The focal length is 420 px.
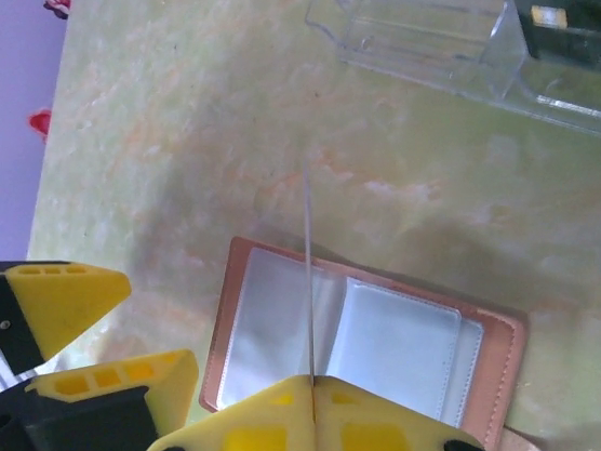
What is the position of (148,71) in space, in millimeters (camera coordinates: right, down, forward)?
(-139, -141, 389)

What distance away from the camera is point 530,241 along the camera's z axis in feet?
0.52

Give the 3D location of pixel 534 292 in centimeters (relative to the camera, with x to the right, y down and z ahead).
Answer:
(8.7, 2.5, 15.5)

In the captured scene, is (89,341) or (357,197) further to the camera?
(89,341)

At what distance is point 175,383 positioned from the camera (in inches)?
6.48

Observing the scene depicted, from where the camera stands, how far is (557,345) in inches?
5.81

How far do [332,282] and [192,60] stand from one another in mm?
231

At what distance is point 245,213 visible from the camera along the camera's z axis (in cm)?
27.2

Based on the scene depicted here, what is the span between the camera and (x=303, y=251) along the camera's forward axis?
0.769 feet

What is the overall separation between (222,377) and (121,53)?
0.35 meters

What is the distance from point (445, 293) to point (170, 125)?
0.872 ft

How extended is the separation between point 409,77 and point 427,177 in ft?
0.17

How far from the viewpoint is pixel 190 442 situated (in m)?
0.07

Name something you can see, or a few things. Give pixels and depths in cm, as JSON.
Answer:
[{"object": "stand", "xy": [423, 26], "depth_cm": 20.1}]

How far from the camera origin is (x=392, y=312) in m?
0.18

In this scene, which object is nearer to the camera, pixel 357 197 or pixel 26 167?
pixel 357 197

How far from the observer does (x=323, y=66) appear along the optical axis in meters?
0.24

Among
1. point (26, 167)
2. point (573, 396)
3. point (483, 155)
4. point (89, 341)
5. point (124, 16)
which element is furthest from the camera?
point (26, 167)
